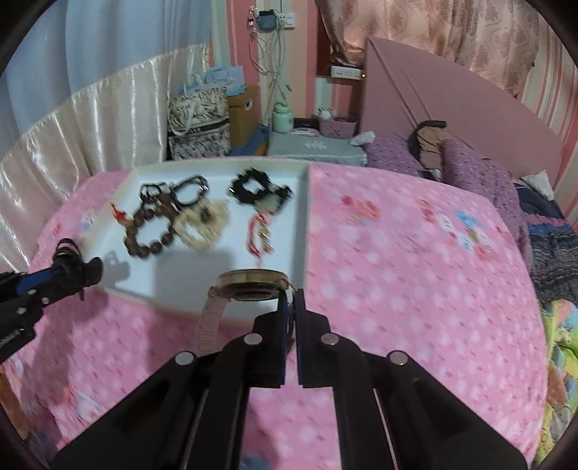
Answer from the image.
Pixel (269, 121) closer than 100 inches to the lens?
yes
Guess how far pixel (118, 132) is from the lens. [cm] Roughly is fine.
It's about 49 centimetres away.
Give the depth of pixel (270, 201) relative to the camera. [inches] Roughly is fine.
12 inches or so.
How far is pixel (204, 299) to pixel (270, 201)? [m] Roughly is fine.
My estimate is 0.15 metres.
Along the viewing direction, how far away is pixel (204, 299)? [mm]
It's roughly 226 millimetres from the lens.
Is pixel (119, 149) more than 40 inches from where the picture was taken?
no
